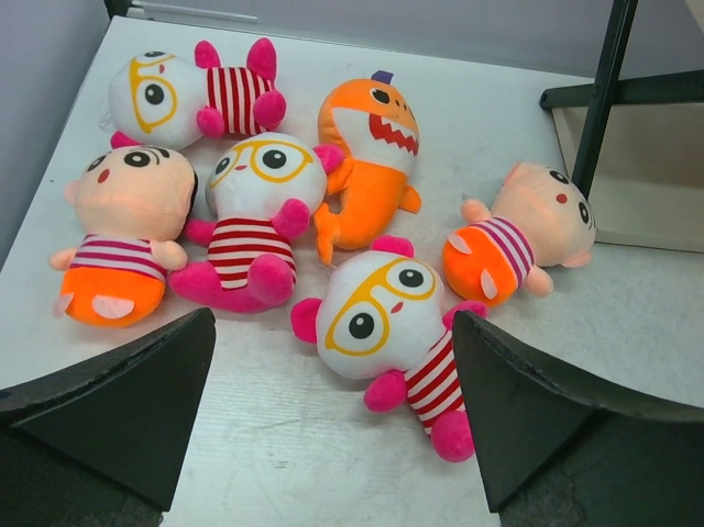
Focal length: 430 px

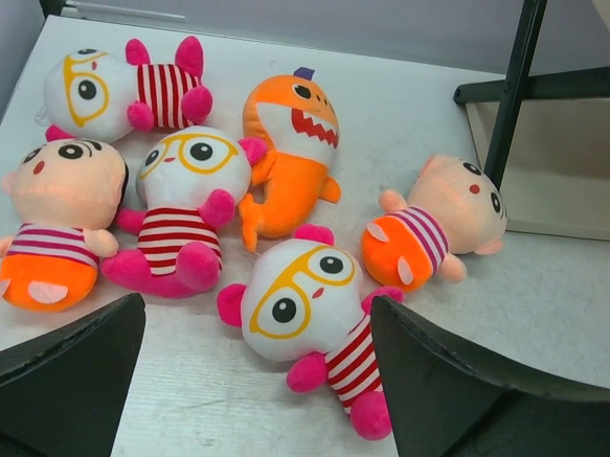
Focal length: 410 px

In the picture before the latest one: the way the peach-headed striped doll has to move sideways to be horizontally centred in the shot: right.
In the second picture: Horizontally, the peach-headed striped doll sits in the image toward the left.
